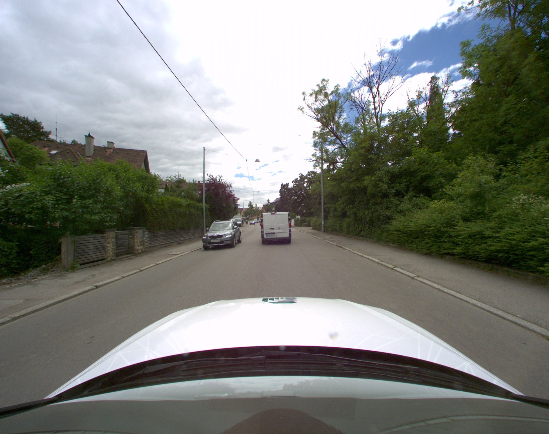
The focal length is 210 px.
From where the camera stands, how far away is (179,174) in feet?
89.1

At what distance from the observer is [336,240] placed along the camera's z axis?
14294 millimetres

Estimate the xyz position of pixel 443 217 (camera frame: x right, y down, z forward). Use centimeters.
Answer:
(545, 1, 680)

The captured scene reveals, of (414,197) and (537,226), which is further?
(414,197)

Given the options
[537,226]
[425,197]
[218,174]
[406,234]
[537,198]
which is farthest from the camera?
[218,174]

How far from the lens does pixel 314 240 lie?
1524cm

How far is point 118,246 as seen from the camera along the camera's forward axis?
916 cm

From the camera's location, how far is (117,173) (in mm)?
10169

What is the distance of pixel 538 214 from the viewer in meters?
4.53

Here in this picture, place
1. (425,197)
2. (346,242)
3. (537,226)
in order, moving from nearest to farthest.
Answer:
(537,226) → (425,197) → (346,242)

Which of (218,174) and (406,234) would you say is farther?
(218,174)

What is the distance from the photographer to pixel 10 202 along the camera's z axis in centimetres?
644

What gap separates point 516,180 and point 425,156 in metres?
4.09

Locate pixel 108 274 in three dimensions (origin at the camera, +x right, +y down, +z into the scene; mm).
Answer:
(-4990, 1708, 6480)

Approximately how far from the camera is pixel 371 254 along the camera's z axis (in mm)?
8405

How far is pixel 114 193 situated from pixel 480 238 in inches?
480

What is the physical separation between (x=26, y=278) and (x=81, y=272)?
1.12 m

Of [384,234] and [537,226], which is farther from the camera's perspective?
[384,234]

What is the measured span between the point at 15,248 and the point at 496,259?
13.4m

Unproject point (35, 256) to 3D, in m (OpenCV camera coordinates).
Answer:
(-7.32, 1.21, 6.61)

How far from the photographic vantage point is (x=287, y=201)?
75.1 metres

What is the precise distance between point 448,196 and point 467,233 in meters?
3.99

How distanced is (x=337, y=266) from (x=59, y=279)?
786cm
